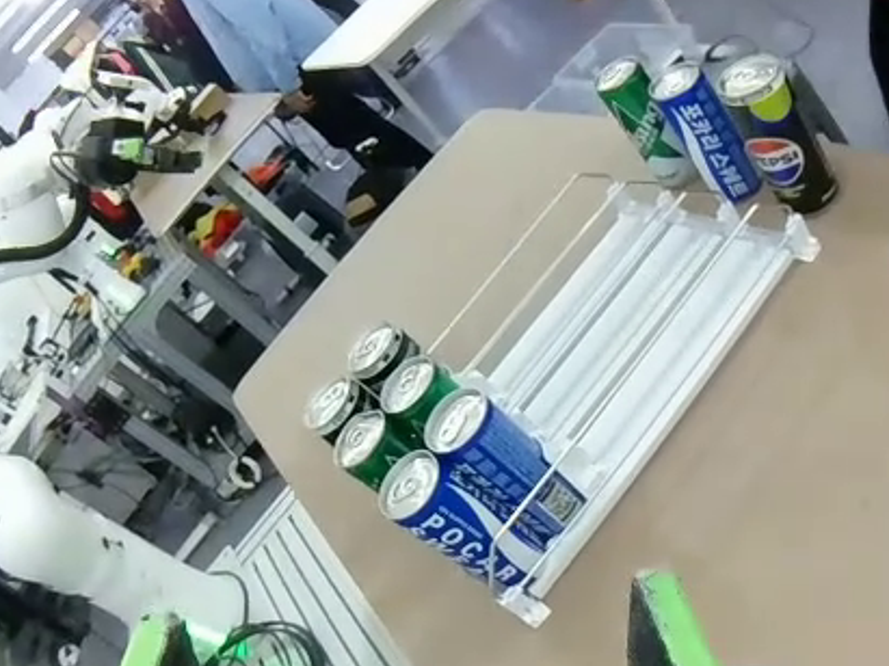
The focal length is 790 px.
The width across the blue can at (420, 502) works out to 0.043 m.
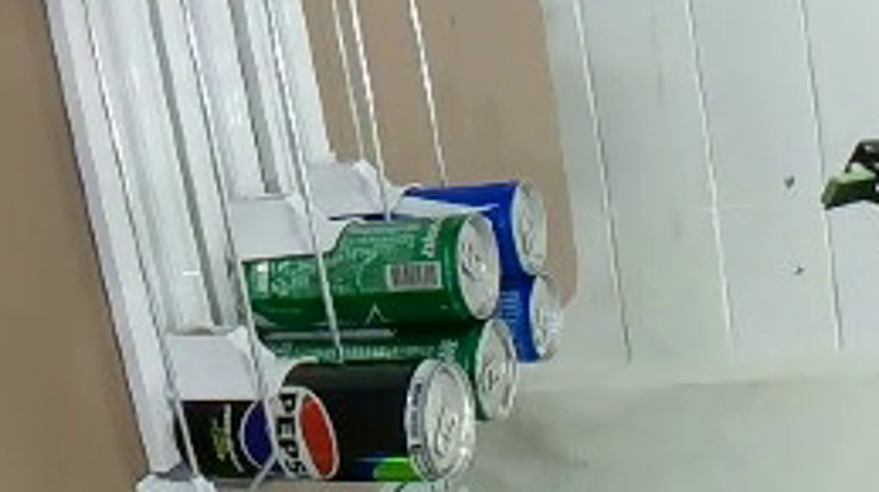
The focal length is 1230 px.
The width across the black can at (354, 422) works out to 0.052 m.
